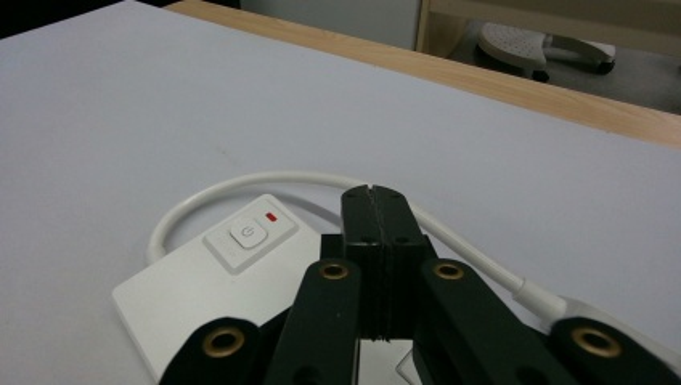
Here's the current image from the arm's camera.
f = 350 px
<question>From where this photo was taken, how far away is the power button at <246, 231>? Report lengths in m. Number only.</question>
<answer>0.164</answer>
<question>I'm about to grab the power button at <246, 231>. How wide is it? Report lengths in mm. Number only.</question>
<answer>12</answer>
